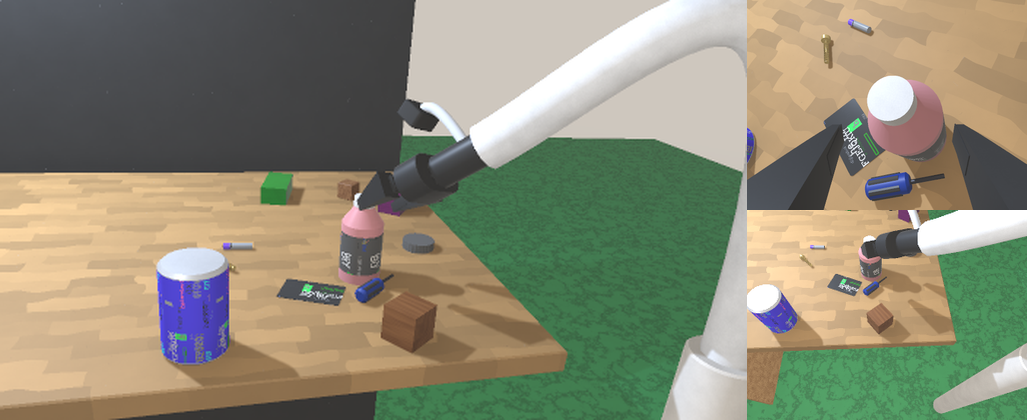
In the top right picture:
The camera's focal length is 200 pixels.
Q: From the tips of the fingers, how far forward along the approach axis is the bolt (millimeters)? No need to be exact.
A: It's 220mm.
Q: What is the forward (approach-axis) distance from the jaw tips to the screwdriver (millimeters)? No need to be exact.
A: Looks like 37mm.
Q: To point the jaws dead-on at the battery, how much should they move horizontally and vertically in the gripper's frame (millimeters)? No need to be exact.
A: Just 60mm left and 32mm up.
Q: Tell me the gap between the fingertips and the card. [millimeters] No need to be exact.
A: The fingertips are 143mm from the card.
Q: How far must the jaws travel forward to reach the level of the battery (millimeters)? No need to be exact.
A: Still 227mm.
